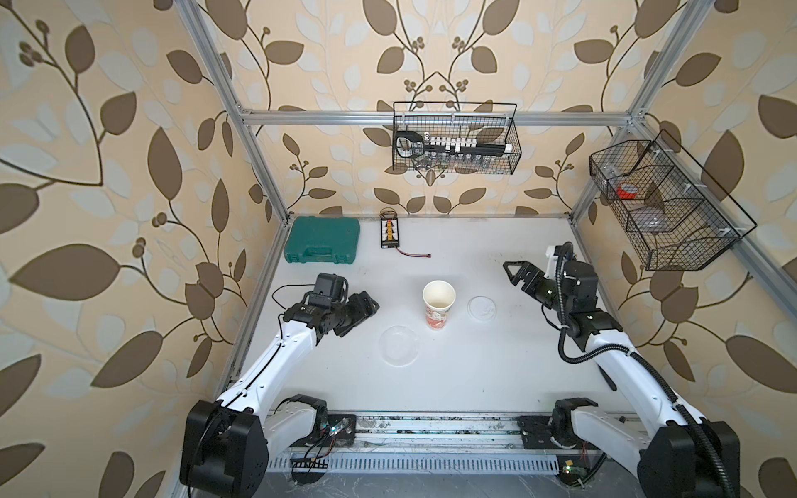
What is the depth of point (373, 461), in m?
0.722
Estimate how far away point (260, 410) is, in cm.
43.1
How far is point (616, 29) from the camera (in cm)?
77.8
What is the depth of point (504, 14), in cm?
75.4
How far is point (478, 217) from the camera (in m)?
1.240
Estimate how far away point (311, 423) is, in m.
0.641
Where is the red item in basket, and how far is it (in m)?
(624, 194), 0.831 m
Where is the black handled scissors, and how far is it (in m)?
(413, 136), 0.820 m
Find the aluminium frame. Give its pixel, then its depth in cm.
(778, 275), 55.6 cm
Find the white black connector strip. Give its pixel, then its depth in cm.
(440, 142), 83.0 cm
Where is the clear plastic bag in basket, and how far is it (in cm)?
(646, 218), 81.0 cm
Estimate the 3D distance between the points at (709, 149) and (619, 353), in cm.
56.3
